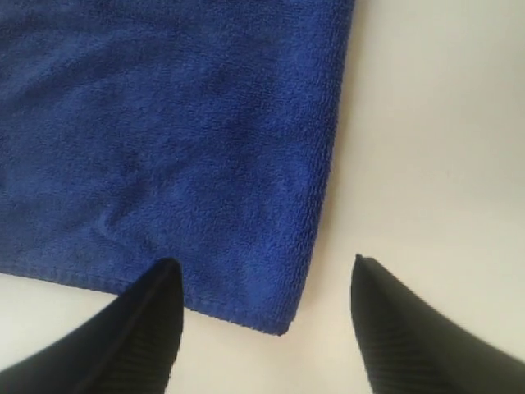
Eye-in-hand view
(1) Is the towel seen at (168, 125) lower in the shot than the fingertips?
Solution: No
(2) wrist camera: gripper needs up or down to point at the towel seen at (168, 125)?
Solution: Up
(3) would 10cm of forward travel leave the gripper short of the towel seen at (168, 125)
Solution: No
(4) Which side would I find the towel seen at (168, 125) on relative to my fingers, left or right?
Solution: Left
